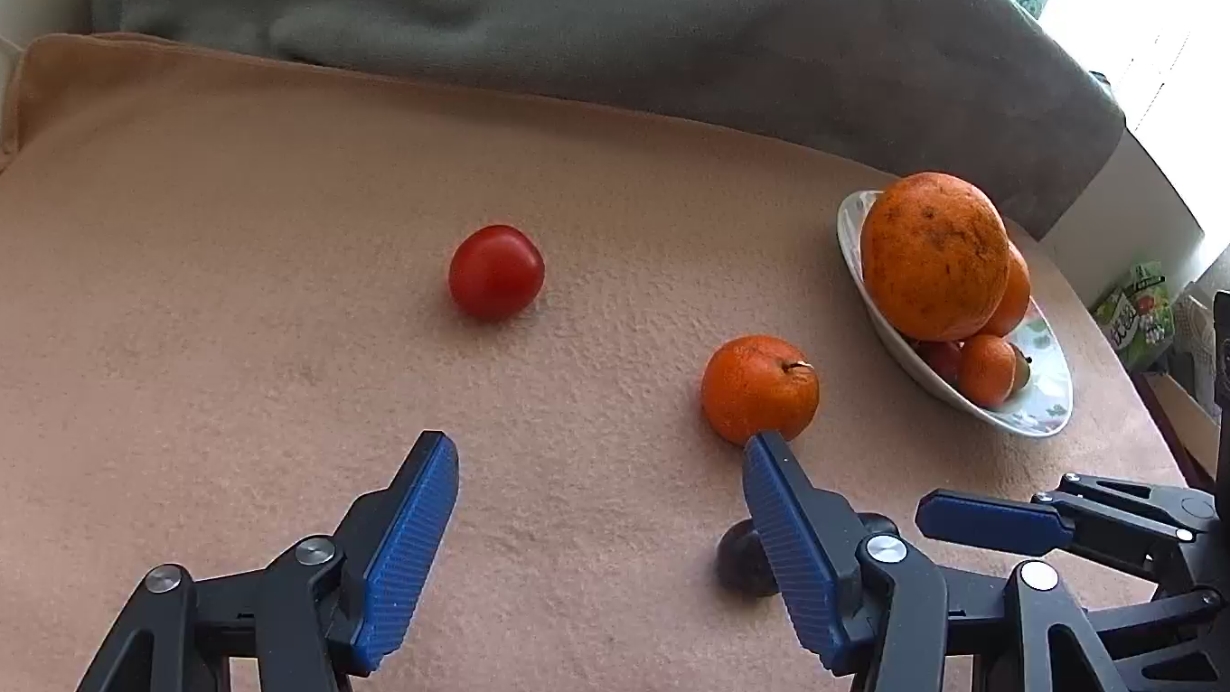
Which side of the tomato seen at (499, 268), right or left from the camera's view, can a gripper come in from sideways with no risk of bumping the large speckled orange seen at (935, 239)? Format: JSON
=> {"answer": "left"}
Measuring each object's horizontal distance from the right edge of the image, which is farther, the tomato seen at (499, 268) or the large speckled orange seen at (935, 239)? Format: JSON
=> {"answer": "the tomato"}
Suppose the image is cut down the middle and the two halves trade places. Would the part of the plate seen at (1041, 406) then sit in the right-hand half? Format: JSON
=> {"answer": "no"}
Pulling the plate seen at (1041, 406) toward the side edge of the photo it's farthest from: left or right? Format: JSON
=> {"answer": "left"}
